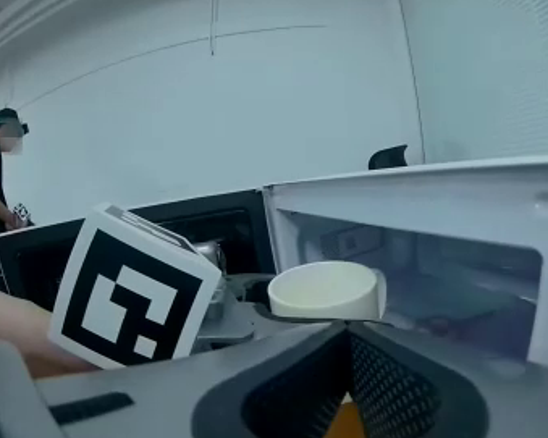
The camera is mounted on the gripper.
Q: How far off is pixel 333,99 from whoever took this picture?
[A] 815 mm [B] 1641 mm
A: [B] 1641 mm
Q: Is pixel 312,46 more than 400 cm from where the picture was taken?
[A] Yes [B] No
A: [B] No
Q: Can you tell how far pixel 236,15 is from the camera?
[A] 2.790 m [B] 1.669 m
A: [B] 1.669 m
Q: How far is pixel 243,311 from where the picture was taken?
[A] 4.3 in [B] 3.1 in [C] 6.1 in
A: [C] 6.1 in
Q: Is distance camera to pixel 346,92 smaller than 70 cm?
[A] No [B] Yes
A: [A] No
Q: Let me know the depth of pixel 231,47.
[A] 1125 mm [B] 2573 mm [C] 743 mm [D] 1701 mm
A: [D] 1701 mm
